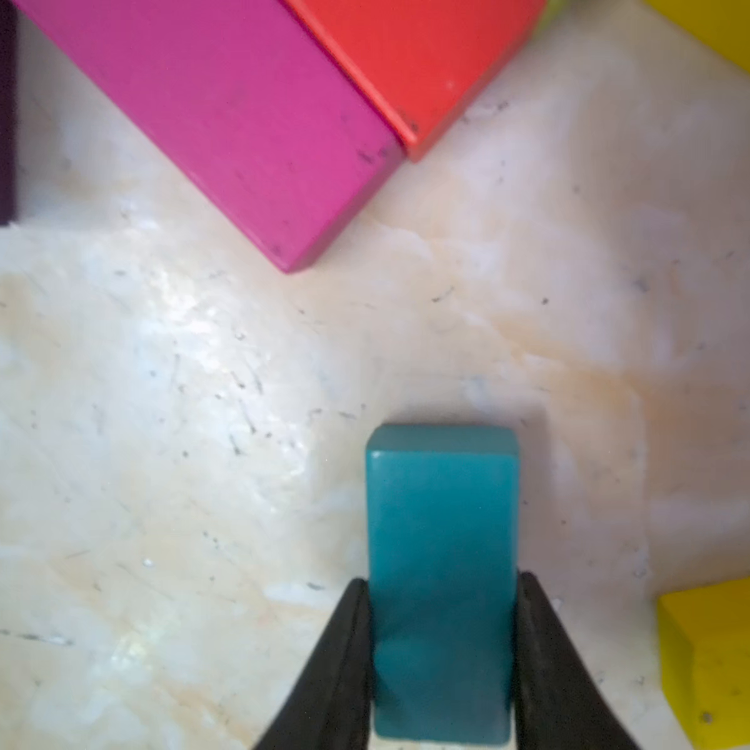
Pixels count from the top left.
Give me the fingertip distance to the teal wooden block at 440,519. ~1.0 inches
